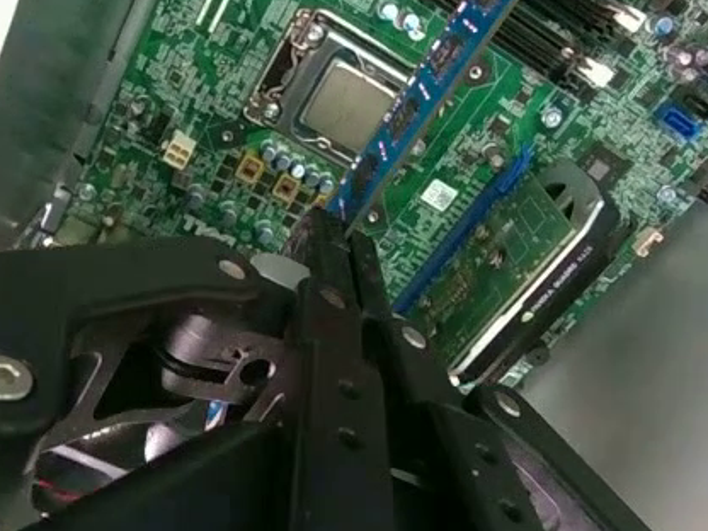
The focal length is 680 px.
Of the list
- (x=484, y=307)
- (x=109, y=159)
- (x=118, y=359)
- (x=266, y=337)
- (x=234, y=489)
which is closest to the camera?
(x=234, y=489)

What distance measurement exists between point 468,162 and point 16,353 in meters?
0.251

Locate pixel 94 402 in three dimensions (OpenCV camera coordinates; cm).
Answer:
(-3.9, 2.0, 9.6)

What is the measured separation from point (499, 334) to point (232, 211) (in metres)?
0.127

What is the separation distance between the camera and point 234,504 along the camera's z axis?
7.4 centimetres

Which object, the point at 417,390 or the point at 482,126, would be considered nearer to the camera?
the point at 417,390

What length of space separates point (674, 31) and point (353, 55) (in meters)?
0.125

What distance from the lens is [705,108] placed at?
11.59 inches

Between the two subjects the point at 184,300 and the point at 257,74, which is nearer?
the point at 184,300

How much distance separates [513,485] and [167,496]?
0.049m

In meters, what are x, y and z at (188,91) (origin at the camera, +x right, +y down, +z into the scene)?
(-0.070, -0.073, 0.280)

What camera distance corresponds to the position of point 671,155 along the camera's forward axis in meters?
0.305

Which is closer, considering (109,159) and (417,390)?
(417,390)

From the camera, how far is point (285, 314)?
0.128 meters

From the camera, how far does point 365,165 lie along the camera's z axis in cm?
18.5

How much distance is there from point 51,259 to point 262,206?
217 mm

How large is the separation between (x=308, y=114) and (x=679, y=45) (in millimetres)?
149

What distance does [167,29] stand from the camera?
0.880 ft

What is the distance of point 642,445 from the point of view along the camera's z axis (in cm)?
28.5

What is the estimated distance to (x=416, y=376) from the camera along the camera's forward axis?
0.121 m

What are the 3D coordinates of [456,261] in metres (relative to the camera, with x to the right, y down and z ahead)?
(0.044, -0.002, 0.303)

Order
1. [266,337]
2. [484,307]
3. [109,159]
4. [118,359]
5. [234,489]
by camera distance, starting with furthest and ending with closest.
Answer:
[109,159], [484,307], [266,337], [118,359], [234,489]

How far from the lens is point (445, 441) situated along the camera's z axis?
3.86 inches
